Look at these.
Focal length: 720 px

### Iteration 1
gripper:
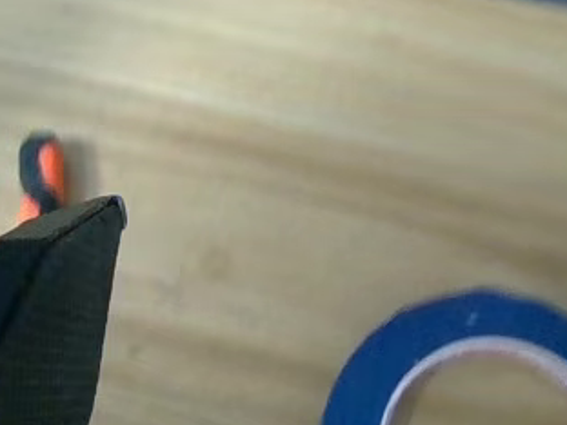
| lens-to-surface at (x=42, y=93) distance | 0.282 meters. |
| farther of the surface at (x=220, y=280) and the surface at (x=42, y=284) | The surface at (x=220, y=280). |

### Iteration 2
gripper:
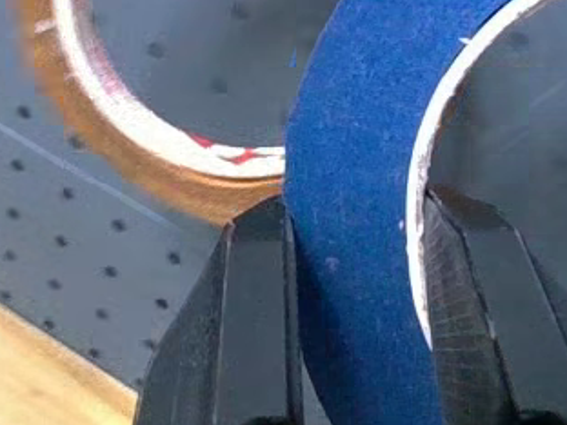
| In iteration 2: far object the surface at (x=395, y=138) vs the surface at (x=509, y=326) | The surface at (x=395, y=138). |
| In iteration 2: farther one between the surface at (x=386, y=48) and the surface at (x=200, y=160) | The surface at (x=200, y=160). |

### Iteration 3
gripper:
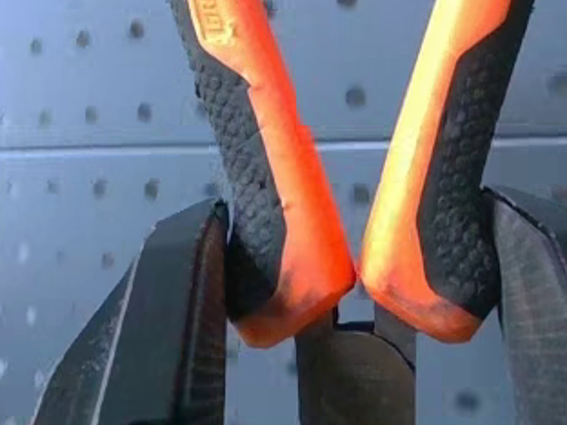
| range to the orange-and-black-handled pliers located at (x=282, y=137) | 0.086 meters. |
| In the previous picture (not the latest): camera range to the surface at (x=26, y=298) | 0.300 meters. |
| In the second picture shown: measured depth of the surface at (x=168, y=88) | 0.218 meters. |

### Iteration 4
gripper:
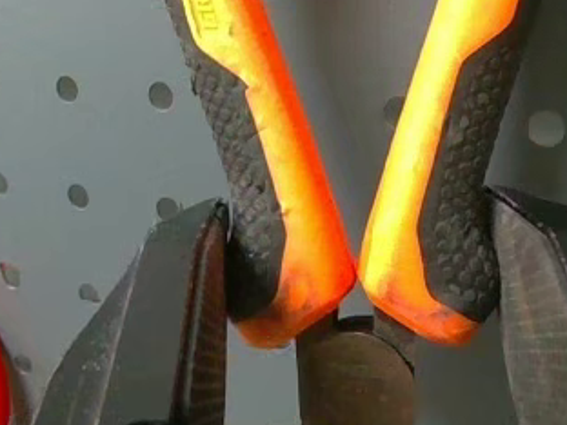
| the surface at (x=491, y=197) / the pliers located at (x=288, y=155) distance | 0.029 meters. |

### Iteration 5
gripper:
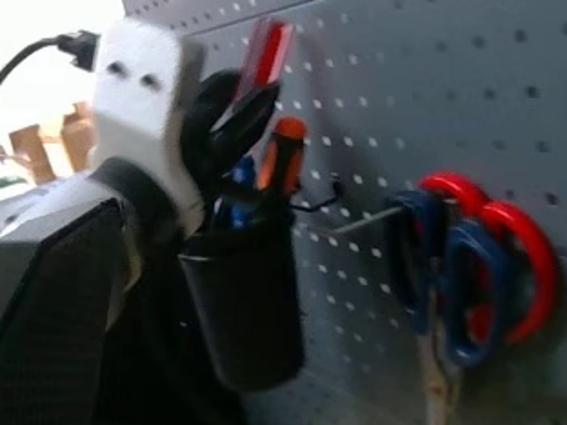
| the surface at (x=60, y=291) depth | 0.084 meters. |
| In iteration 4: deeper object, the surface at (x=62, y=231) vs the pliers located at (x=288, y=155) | The surface at (x=62, y=231). |
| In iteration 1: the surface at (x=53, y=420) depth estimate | 0.079 meters. |
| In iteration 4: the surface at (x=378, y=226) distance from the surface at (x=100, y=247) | 0.088 meters. |
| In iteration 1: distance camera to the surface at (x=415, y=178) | 0.270 meters. |
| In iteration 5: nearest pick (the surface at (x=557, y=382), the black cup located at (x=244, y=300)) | The surface at (x=557, y=382). |
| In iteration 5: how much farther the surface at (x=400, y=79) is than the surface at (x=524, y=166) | 0.051 meters. |
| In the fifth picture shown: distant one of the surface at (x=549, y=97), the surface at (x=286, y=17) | The surface at (x=286, y=17). |
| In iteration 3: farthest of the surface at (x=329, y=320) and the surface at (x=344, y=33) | The surface at (x=344, y=33). |
